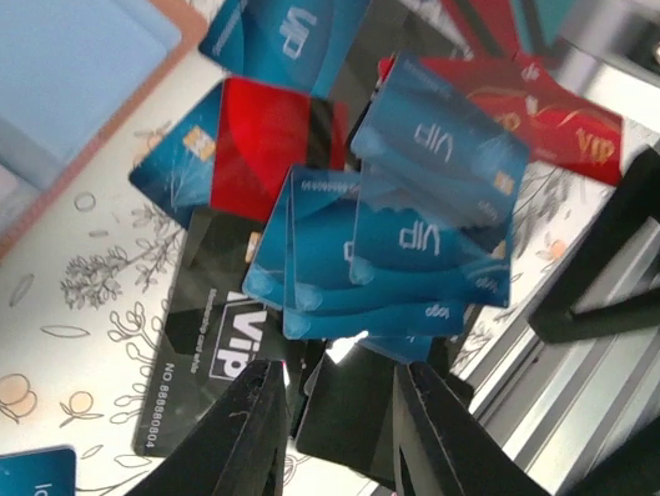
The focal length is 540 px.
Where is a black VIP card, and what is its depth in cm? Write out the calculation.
Position in the image: (221, 334)
Edges: (165, 329), (298, 363)
Size in the image = sqrt((298 - 165)^2 + (363 - 329)^2) = 137 px
True size: about 5.1 cm
Depth = focal length * true size / size in the image = 540 * 5.1 / 137 = 20.1 cm
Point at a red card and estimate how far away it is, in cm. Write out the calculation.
Position in the image: (283, 128)
Edges: (217, 145), (345, 161)
Size in the image = sqrt((345 - 217)^2 + (161 - 145)^2) = 129 px
True size: about 5.2 cm
Depth = focal length * true size / size in the image = 540 * 5.2 / 129 = 21.8 cm
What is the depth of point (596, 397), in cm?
27.0
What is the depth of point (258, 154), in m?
0.206
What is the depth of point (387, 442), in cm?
21.4
